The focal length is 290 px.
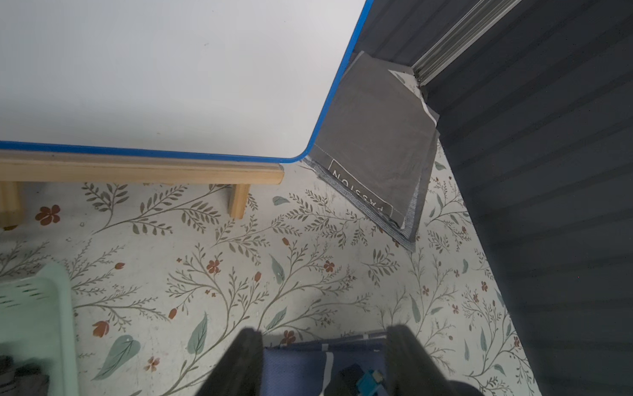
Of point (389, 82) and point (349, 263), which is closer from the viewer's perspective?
point (349, 263)

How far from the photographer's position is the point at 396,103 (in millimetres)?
505

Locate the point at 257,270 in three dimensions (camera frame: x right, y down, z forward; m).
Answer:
(-0.064, 0.073, 0.322)

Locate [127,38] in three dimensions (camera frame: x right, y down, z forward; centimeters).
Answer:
(-11.1, -8.8, 16.5)

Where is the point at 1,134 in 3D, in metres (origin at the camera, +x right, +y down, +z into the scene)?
(-0.195, -0.037, 0.178)

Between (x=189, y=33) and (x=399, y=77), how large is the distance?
1.683ft

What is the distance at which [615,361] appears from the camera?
44.7cm

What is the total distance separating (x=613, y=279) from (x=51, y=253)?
0.700m

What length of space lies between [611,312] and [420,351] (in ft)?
1.866

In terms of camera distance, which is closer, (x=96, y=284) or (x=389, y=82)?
(x=96, y=284)

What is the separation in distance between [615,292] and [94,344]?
0.660 m

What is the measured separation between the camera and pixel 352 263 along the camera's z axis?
0.385 m

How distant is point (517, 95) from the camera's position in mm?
514

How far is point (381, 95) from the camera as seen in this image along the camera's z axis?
1.630 feet

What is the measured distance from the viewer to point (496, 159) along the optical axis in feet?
1.823

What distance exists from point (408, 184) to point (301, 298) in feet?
0.773

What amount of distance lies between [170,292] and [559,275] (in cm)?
59.3

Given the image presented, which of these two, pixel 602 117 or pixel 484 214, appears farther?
pixel 484 214

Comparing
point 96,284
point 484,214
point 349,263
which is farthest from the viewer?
point 484,214

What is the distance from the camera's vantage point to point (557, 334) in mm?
505

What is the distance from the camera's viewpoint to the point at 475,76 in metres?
0.571

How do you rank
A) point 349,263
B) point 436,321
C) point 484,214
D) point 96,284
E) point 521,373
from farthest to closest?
point 484,214 → point 521,373 → point 436,321 → point 349,263 → point 96,284

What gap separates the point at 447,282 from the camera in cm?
46.1
